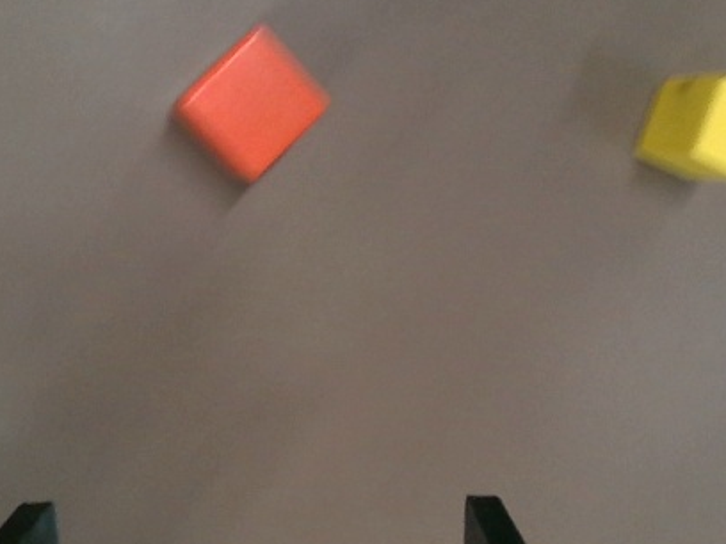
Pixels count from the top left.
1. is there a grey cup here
No.
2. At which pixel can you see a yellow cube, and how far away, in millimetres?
[707, 125], 399 mm
